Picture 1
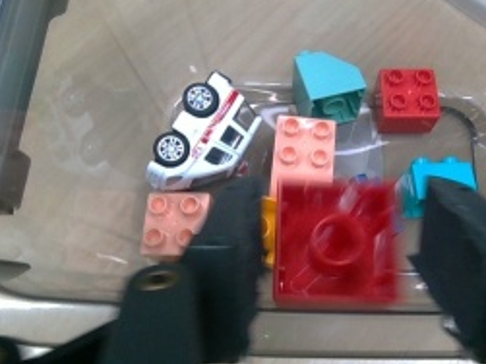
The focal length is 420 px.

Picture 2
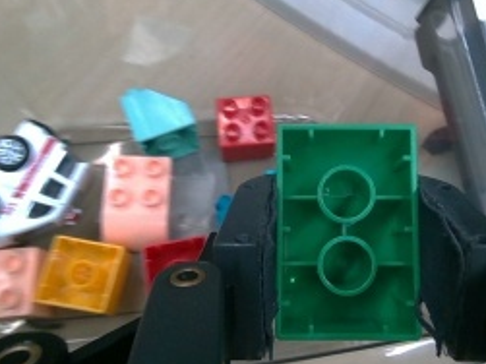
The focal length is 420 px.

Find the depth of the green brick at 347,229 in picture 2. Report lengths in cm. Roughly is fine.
10 cm
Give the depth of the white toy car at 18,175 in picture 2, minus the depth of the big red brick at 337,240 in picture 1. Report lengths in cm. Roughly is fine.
9 cm
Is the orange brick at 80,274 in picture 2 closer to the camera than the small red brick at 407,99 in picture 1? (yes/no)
yes
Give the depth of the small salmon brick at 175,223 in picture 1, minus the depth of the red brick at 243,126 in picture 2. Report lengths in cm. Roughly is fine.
-3 cm
